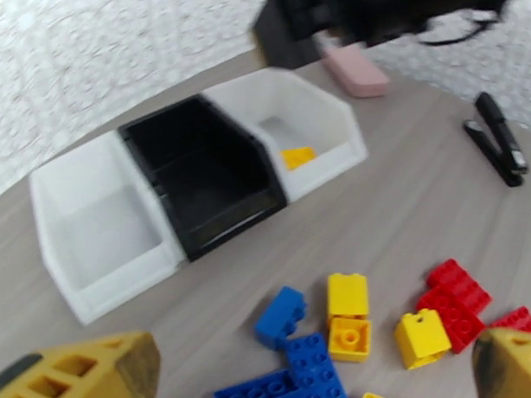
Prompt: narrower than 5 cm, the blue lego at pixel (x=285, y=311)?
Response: Yes.

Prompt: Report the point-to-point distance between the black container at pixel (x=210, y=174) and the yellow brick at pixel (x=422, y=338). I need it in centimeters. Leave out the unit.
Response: 30.4

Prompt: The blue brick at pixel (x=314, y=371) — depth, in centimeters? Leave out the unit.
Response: 25.0

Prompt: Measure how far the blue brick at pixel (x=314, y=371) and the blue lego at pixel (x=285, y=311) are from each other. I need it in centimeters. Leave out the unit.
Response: 5.4

